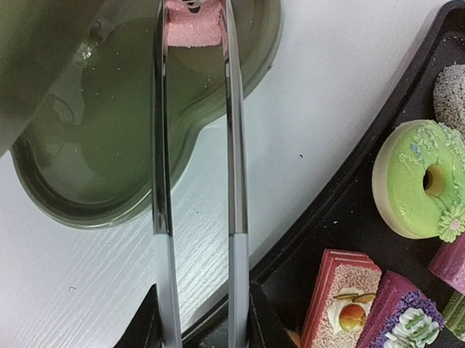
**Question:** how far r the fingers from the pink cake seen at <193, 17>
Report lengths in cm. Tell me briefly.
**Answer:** approx 11.9 cm

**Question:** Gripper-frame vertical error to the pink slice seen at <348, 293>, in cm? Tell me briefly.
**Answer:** About 2.2 cm down.

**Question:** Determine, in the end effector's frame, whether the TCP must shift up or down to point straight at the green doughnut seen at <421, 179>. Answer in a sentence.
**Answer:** For pointing at the green doughnut seen at <421, 179>, the required vertical shift in the gripper's frame is up.

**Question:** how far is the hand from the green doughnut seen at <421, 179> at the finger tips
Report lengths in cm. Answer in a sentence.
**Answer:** The green doughnut seen at <421, 179> is 12.0 cm away.

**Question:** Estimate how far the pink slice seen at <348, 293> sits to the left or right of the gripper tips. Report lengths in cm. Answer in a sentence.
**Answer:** My estimate is 7.0 cm right.

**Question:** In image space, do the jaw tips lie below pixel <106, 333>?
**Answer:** No.

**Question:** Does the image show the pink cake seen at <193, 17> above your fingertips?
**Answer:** Yes.

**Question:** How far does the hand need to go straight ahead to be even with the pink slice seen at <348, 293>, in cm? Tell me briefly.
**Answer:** About 0.9 cm, forward only.

